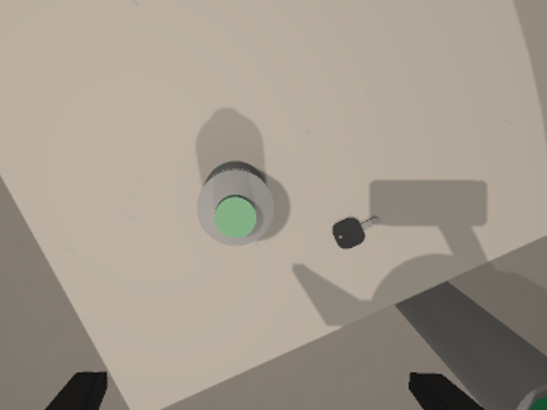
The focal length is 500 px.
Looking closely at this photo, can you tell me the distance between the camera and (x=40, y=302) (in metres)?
1.312

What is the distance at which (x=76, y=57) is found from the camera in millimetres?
450

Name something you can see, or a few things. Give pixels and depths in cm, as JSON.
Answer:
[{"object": "key", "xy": [351, 231], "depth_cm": 49.5}, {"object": "bottle", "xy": [234, 205], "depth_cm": 35.5}]

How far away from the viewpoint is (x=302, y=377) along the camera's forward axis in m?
1.404

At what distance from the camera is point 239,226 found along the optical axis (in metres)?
0.358

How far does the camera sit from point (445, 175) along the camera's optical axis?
49.7 centimetres

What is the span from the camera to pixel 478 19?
18.71 inches

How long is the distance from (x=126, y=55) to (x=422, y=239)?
334 mm

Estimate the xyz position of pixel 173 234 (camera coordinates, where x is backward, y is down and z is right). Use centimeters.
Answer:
(-48.6, 3.0, -10.1)

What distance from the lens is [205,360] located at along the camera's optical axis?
0.510 metres

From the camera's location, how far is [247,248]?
1.621 feet

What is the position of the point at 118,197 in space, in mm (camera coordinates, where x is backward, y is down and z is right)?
(-475, -7, -154)
